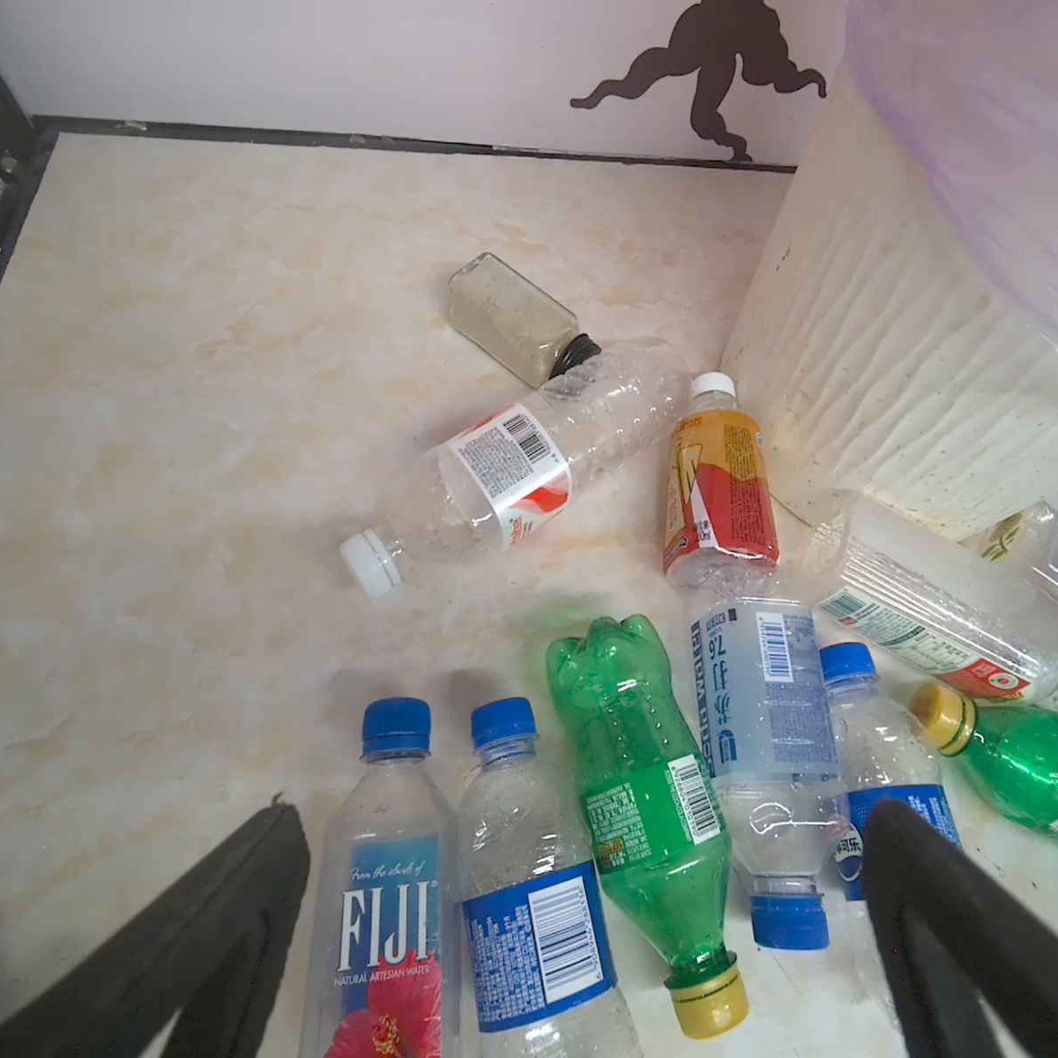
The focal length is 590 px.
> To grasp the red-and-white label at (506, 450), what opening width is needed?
4.7 centimeters
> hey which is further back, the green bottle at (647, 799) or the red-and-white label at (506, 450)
the red-and-white label
